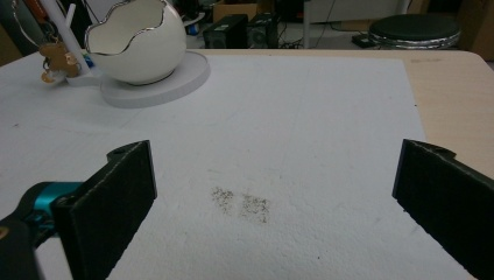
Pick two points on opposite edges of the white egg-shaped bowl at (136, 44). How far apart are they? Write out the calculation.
Physical size ≈ 13.4 cm
Edge pixels: (85, 42), (185, 42)
Size in pixels = 185 - 85 = 100 px
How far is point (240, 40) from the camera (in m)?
1.738
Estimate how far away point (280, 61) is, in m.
0.400
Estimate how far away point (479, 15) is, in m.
1.547
